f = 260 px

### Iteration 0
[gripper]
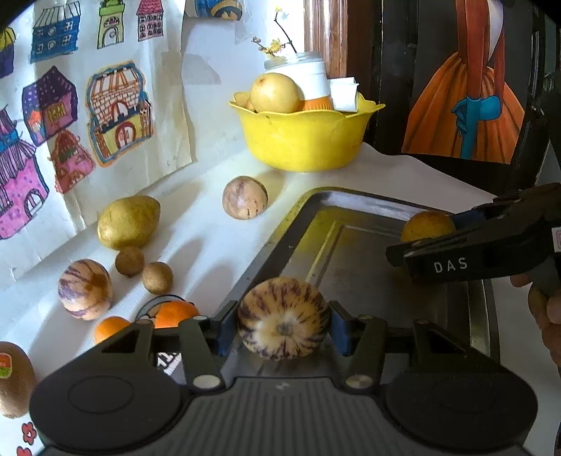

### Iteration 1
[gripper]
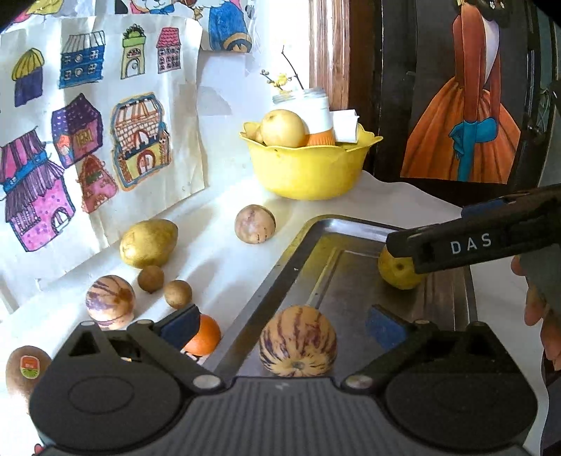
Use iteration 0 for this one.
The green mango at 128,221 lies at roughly 212 millimetres from the camera.
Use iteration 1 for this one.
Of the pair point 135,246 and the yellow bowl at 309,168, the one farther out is the yellow bowl at 309,168.

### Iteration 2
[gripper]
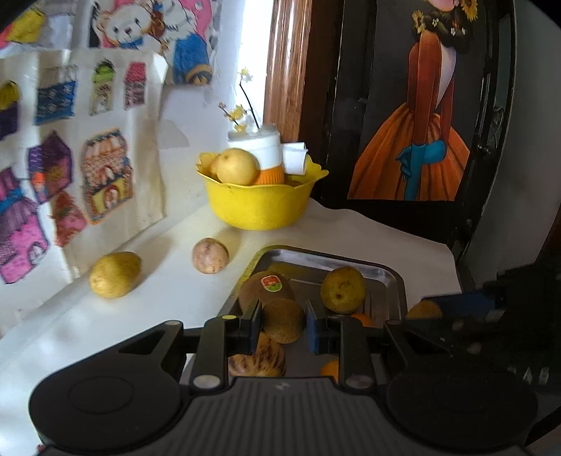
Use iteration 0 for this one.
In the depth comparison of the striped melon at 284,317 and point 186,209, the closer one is the striped melon at 284,317.
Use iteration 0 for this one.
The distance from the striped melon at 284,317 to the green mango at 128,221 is 181 millimetres.
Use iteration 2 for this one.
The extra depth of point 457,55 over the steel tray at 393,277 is 260 millimetres.
